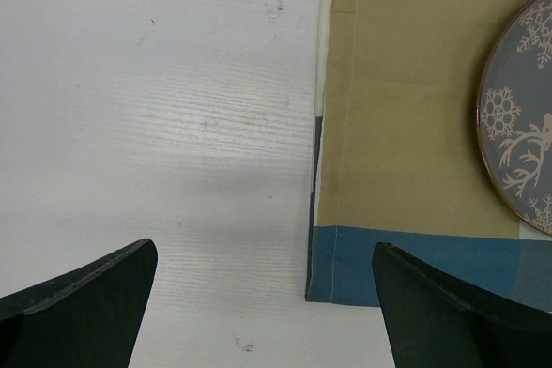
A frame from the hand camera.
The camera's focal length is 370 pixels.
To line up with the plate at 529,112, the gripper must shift right.
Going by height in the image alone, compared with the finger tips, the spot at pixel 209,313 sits lower.
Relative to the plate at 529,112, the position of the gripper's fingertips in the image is lower.
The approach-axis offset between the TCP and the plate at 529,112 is 6.6 inches.
